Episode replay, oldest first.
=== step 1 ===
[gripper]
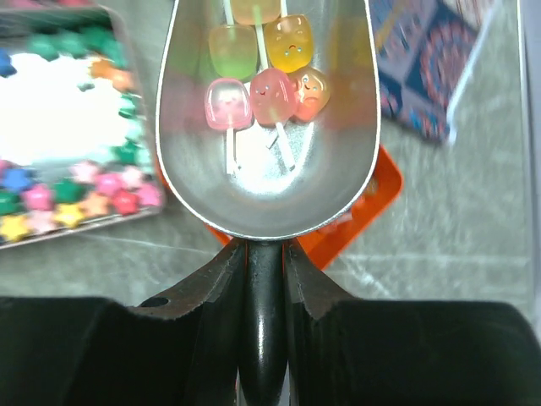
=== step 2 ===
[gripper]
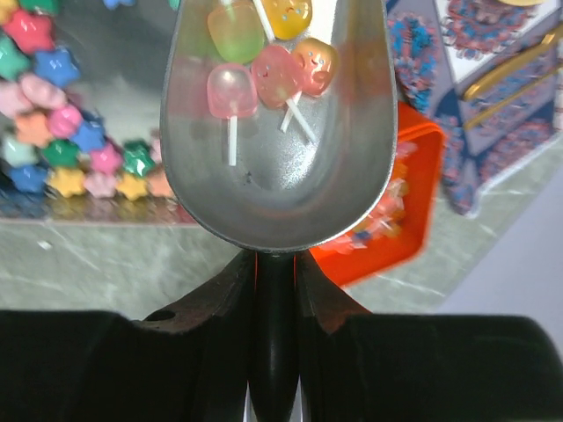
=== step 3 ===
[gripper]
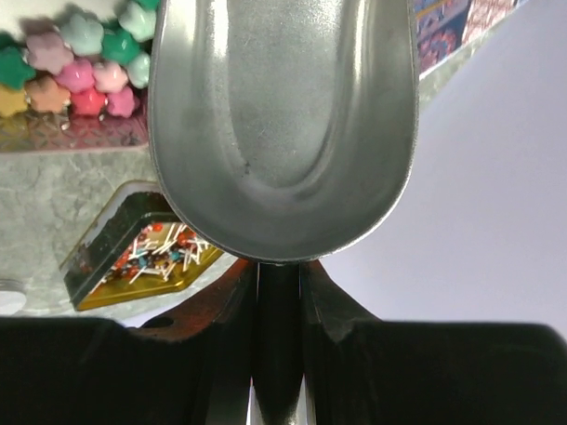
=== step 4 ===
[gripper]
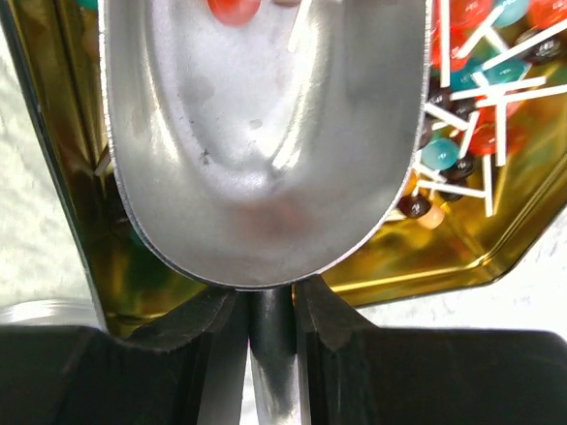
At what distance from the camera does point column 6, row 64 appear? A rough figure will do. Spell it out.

Eleven centimetres.

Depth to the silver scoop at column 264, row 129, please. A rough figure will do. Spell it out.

Twelve centimetres.

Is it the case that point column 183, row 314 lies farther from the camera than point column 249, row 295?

No.

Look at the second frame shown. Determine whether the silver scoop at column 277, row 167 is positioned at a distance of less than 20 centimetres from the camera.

Yes.

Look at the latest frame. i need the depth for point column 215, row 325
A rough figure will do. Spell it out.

Eight centimetres.

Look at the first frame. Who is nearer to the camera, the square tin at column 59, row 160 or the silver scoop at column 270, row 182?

The silver scoop.

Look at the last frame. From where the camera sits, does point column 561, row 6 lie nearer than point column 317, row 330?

No.

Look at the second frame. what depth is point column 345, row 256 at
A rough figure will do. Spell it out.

Forty-three centimetres.

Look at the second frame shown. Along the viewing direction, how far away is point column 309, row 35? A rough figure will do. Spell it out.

Thirteen centimetres.

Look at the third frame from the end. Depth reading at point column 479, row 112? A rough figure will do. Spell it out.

Thirty-eight centimetres.

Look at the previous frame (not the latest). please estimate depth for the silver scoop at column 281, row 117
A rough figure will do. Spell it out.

Thirteen centimetres.

